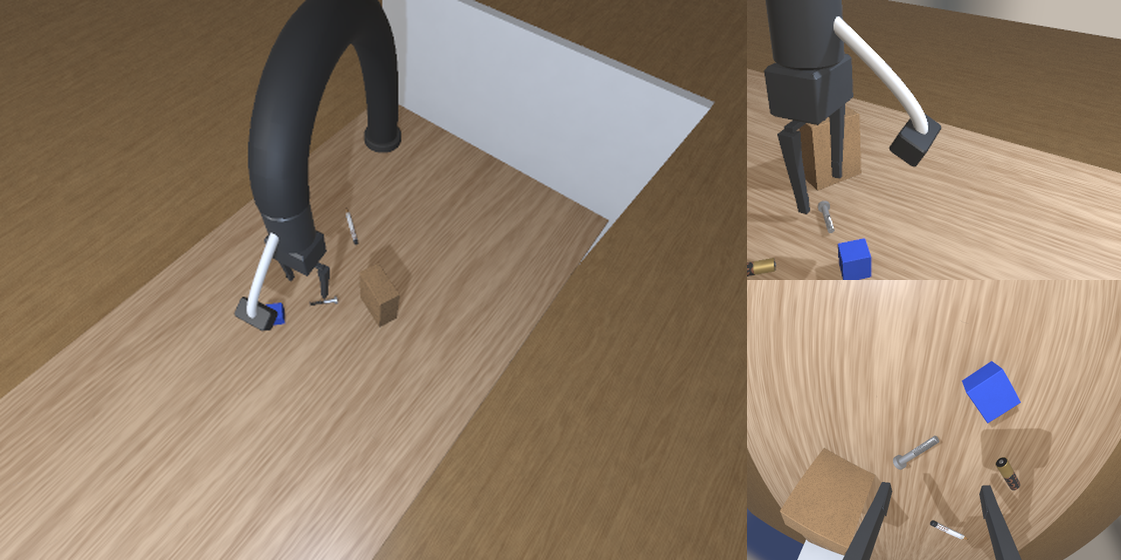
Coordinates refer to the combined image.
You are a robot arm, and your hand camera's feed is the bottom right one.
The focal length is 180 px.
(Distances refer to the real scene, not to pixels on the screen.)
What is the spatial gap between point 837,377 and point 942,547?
36.3 centimetres

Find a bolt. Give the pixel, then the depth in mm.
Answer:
(902, 460), 177 mm

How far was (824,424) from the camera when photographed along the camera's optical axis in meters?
0.173

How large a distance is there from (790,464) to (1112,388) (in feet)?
1.485

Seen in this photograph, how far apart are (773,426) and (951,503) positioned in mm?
271

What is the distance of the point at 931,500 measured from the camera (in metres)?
0.224

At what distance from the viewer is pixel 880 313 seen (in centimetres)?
12.1

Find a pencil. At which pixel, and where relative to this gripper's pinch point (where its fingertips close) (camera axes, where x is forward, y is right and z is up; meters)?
(947, 530), offset (0.132, 0.021, -0.130)

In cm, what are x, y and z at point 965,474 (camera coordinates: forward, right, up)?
(19.8, 3.6, -6.3)

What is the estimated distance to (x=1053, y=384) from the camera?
5.57 inches

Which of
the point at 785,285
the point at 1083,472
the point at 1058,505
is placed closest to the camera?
the point at 785,285

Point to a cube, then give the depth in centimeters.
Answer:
(991, 391), 11.8 centimeters

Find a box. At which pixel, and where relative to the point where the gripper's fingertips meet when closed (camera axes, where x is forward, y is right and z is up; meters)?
(828, 501), offset (0.021, -0.105, -0.030)

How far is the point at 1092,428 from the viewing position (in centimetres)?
16.2

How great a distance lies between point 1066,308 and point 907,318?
0.139 m

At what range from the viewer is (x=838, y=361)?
0.140 metres

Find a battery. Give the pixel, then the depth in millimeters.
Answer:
(1007,473), 177 millimeters

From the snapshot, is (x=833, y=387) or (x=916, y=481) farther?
(x=916, y=481)

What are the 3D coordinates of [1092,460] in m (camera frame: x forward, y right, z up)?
(0.188, 0.234, -0.061)

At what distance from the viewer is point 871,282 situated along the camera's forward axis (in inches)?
4.22

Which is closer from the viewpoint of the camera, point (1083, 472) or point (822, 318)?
point (822, 318)

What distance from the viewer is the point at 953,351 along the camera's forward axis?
0.440 ft
